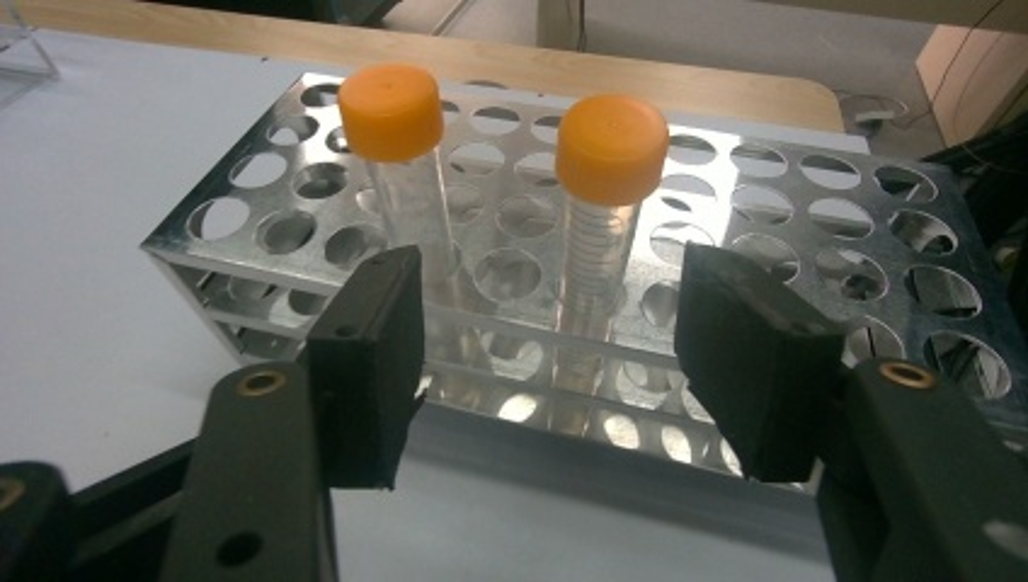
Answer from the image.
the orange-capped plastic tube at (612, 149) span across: 20 mm
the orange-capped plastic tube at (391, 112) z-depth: 101 mm
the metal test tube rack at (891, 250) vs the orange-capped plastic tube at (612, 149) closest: The orange-capped plastic tube
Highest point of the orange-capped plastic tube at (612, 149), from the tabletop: 129 mm
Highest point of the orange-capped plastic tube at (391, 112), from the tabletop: 129 mm
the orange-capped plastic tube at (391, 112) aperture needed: 20 mm
